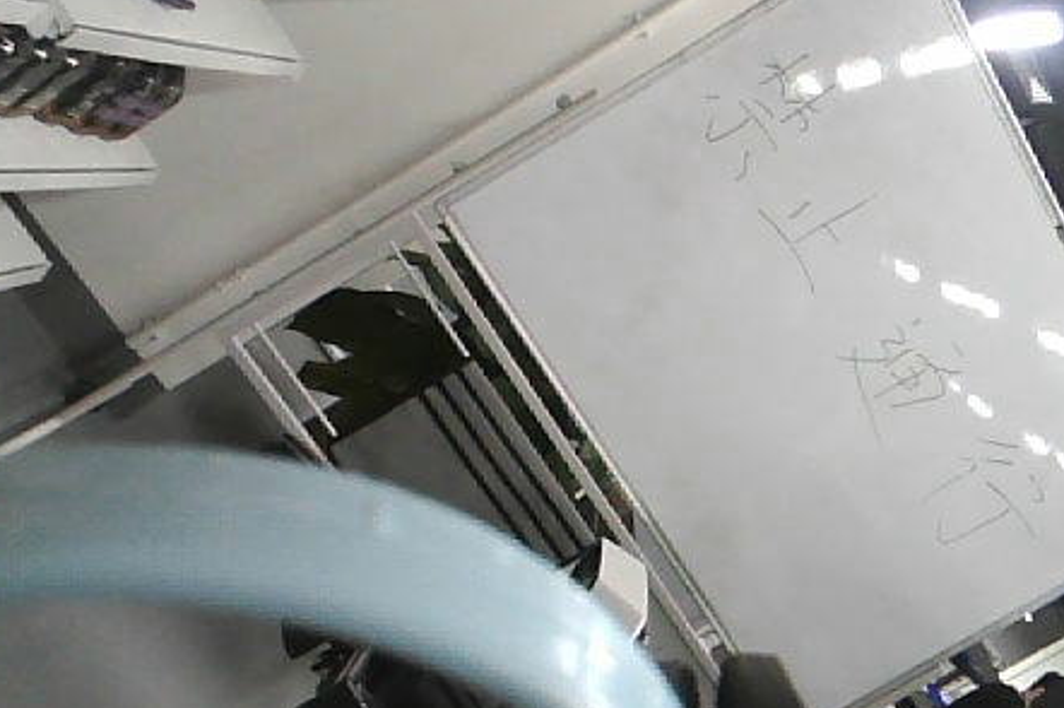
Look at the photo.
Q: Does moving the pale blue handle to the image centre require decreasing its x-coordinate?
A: no
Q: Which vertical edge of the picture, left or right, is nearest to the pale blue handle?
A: left
